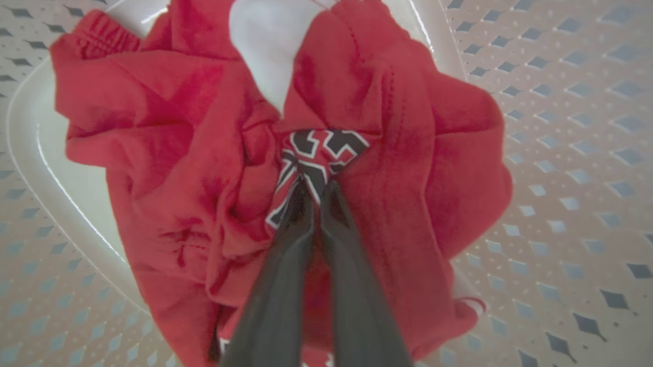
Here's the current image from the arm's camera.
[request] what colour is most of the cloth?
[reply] red
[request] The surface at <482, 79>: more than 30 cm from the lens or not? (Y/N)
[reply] N
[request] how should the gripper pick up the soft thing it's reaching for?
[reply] pinch a fold and lift slowly
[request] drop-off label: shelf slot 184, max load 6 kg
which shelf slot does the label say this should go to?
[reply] it should go to shelf slot 184.
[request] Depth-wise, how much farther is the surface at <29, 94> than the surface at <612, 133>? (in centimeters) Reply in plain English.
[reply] Around 3.1 cm, I think.
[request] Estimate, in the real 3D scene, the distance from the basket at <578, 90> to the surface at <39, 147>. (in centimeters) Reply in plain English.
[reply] My estimate is 27.1 cm.
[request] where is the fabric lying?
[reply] in a plastic basket with holes
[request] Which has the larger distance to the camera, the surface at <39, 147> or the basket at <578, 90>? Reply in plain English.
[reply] The surface at <39, 147>.
